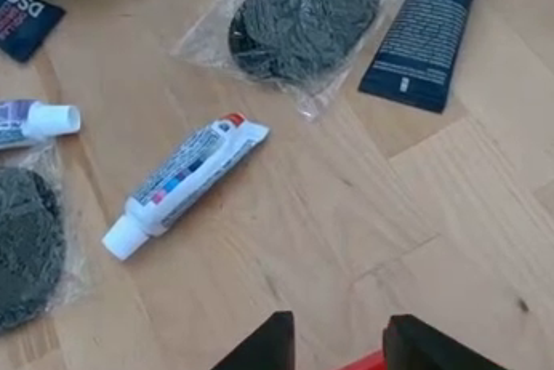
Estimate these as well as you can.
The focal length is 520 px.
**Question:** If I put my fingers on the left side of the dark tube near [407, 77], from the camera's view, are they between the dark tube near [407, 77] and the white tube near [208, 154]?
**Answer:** yes

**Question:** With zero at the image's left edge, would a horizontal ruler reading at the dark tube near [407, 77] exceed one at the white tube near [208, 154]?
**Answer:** yes

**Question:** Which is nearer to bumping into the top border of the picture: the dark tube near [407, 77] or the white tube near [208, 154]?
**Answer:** the dark tube

